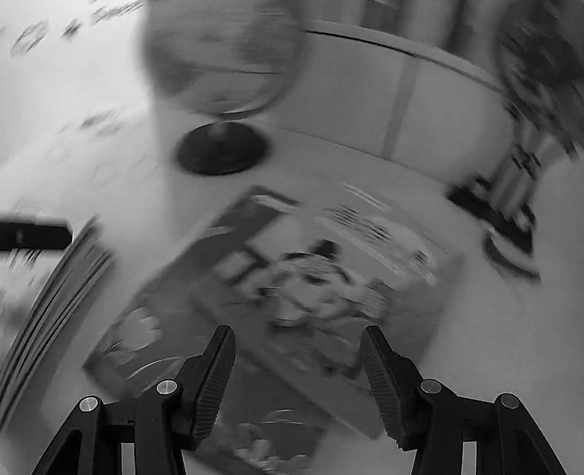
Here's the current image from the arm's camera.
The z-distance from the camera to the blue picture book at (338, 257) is 218 millimeters.
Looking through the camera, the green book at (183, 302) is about 185 millimeters away.
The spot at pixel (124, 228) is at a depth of 252 millimeters.
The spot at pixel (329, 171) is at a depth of 347 millimeters.
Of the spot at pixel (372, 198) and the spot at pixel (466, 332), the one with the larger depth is the spot at pixel (372, 198).
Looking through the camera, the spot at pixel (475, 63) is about 263 millimeters away.
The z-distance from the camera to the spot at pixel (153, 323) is 172 millimeters.
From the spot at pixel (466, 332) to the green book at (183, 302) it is 234 millimeters.
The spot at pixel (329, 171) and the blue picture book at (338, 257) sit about 164 millimeters from each other.
